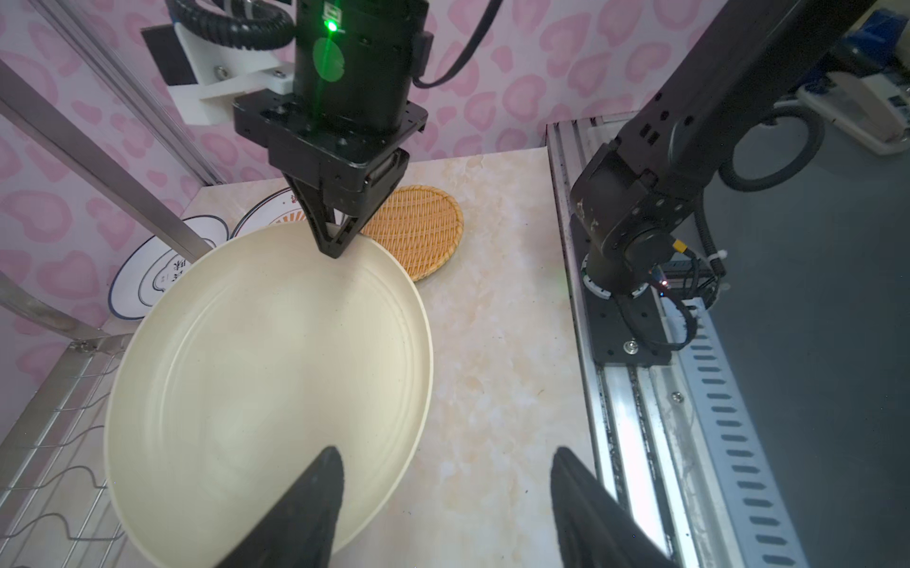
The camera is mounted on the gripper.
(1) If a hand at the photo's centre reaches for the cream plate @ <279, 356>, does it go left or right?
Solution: left
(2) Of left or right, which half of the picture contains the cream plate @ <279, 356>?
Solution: left
